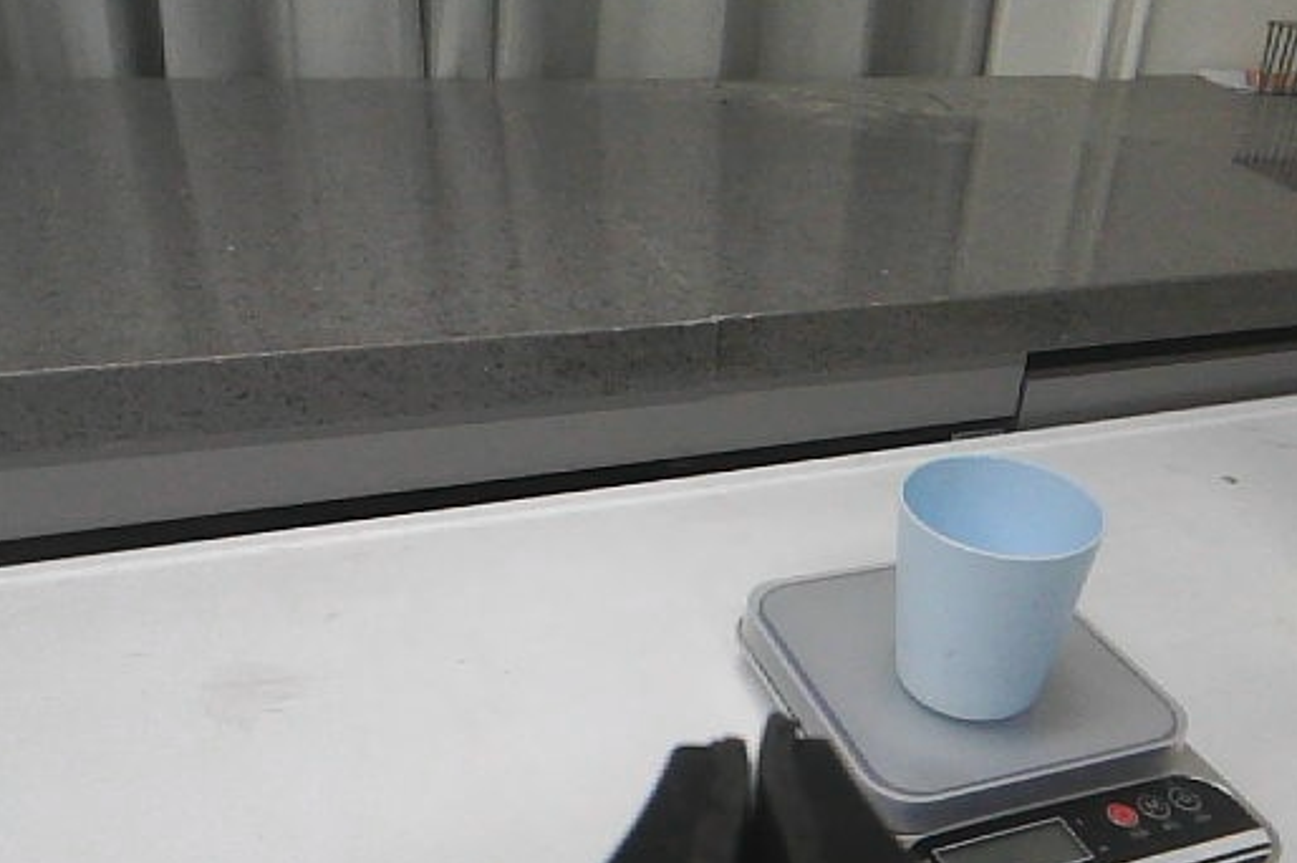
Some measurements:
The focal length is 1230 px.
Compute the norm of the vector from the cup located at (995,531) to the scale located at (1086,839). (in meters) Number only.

0.123

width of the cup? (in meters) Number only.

0.066

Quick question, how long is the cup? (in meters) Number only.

0.101

